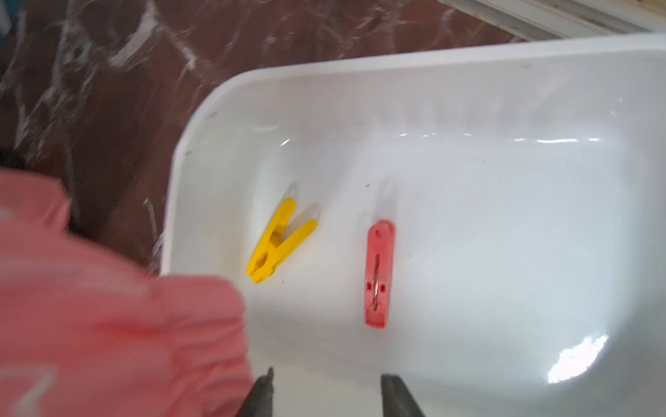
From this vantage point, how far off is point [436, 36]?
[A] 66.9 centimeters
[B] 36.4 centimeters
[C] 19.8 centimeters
[C] 19.8 centimeters

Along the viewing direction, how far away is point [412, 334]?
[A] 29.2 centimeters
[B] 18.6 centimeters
[B] 18.6 centimeters

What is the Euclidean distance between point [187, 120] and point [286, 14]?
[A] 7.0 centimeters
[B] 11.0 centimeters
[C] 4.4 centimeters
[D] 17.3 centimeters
[B] 11.0 centimeters

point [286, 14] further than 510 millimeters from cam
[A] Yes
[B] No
[B] No

